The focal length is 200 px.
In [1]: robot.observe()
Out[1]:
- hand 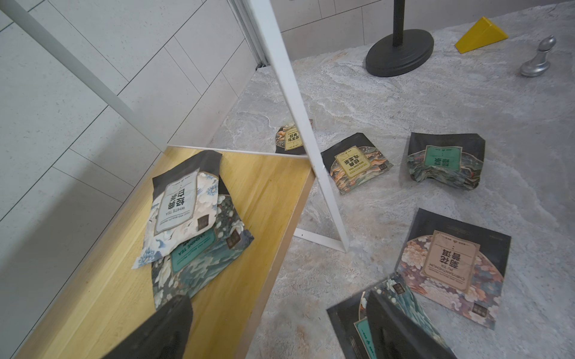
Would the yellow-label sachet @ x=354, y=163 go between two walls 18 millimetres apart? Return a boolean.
False
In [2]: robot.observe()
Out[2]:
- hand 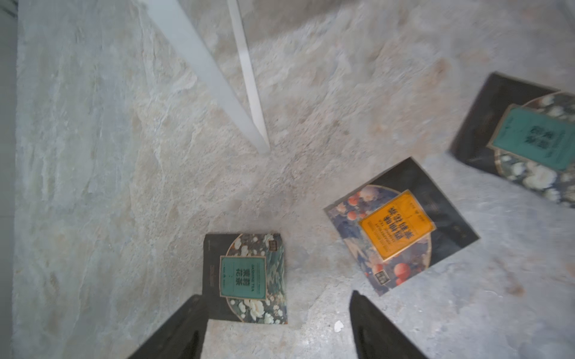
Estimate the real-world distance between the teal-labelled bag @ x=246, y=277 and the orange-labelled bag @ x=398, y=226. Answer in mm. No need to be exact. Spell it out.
One hundred forty-five millimetres
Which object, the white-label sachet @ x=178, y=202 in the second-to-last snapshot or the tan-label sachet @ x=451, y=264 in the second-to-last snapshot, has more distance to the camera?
The tan-label sachet
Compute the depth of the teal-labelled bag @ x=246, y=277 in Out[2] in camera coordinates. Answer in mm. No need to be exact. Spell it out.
One hundred ninety-four millimetres
